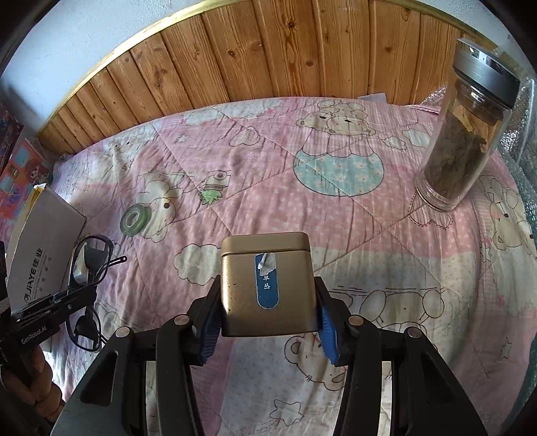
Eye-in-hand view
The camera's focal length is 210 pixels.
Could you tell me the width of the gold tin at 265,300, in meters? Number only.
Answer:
0.044
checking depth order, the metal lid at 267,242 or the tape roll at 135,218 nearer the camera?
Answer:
metal lid
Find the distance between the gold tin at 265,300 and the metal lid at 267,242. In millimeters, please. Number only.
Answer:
28
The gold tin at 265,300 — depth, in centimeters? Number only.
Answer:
9.0
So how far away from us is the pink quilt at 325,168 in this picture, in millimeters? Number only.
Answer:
230
